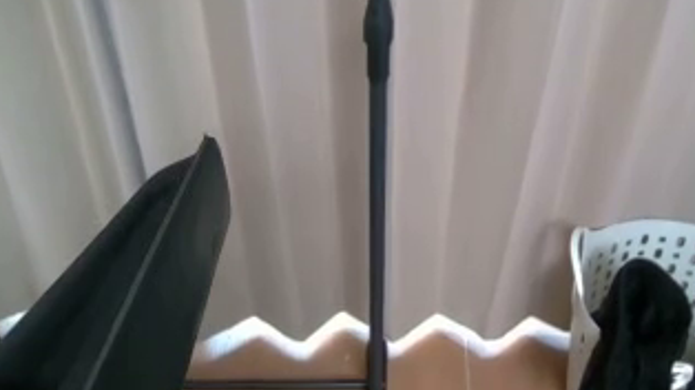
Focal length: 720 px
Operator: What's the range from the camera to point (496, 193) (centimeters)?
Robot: Estimated at 122.4 centimeters.
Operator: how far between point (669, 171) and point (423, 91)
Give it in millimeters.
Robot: It's about 457 millimeters.
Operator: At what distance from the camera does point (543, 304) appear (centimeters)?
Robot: 144.6 centimeters.
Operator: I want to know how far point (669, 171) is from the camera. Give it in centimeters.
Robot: Point (669, 171) sits about 118.2 centimeters away.
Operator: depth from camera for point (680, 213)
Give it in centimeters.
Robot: 126.0 centimeters, roughly.
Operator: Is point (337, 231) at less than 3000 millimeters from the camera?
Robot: yes
